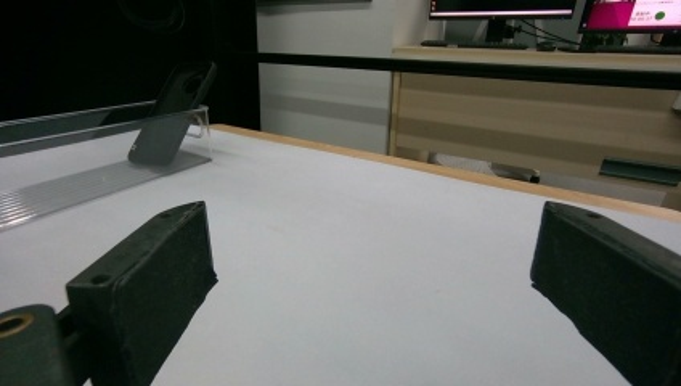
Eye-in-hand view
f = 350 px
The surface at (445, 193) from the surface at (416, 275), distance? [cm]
roughly 16.4 centimetres

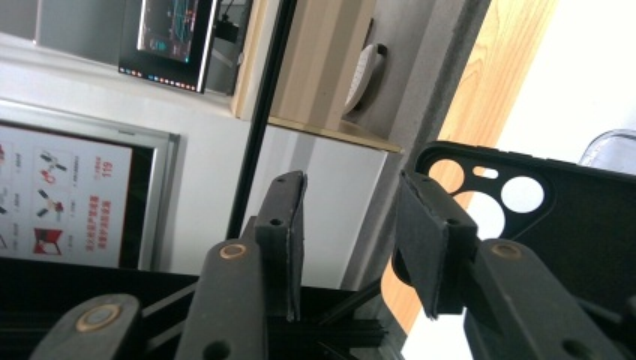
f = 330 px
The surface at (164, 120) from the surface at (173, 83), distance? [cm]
roughly 44.3 centimetres

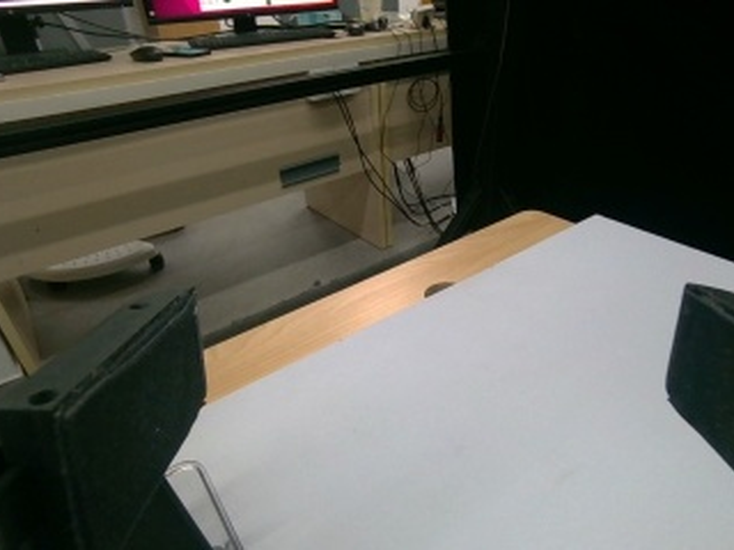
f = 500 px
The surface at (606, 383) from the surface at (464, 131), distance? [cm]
roughly 123.5 centimetres

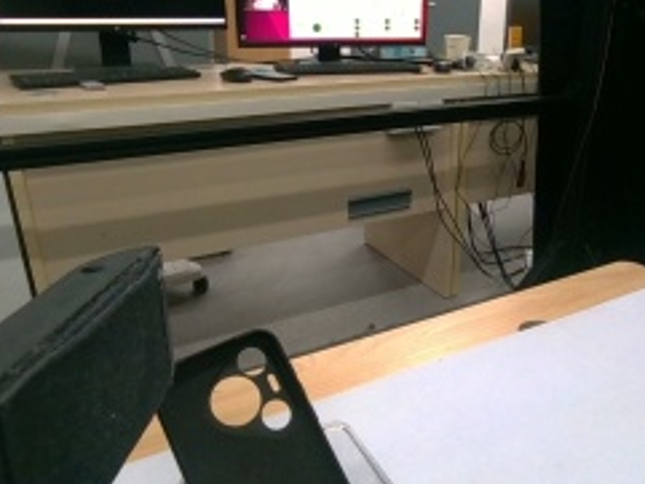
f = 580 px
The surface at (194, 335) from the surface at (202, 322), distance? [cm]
roughly 8.3 centimetres

